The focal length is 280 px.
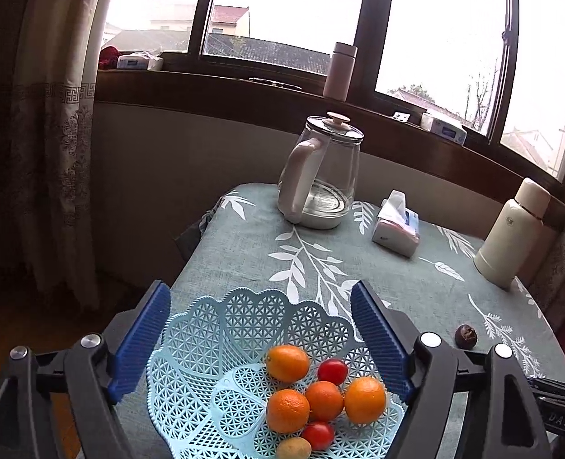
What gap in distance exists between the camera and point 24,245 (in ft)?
2.510

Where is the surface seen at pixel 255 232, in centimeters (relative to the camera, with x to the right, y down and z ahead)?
(-4.4, 0.6, 45.0)

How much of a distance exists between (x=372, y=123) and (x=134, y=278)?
104.8 cm

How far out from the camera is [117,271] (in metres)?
1.026

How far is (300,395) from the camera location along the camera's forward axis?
20.4cm

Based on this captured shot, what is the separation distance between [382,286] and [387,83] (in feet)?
2.242

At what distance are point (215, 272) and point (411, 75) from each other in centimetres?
85.3

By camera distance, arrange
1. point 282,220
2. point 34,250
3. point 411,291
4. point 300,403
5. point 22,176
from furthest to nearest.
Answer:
point 34,250 → point 22,176 → point 282,220 → point 411,291 → point 300,403

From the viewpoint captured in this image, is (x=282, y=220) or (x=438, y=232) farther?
(x=438, y=232)

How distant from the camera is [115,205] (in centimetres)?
86.9

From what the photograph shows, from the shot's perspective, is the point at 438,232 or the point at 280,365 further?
the point at 438,232

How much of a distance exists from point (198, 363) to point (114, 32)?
1.086 metres

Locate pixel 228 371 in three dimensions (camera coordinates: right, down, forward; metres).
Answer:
(-0.048, 0.137, 0.239)

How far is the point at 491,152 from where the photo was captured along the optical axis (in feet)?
2.515

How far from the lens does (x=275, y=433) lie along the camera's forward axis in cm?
19.4

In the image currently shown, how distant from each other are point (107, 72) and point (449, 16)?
3.813ft

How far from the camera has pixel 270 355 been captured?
245mm

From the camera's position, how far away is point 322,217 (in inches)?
20.24

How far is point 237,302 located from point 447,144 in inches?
29.05

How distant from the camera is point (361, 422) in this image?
0.630 ft

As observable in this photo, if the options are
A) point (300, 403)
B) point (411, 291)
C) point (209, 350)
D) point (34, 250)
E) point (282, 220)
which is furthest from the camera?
point (34, 250)

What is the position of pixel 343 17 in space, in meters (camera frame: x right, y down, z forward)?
(0.211, -0.658, 0.674)

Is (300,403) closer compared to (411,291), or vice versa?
(300,403)
